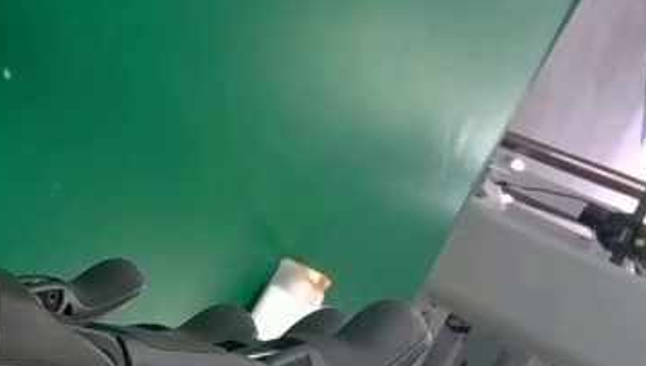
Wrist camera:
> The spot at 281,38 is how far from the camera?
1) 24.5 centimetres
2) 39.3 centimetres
2
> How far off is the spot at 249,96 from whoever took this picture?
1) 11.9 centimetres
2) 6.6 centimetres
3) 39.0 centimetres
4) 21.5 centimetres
3
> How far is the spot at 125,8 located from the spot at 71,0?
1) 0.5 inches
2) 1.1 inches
2
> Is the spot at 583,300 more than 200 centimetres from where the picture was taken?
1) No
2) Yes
1
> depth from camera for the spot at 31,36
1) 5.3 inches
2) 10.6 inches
2
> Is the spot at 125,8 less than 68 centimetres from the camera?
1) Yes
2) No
1
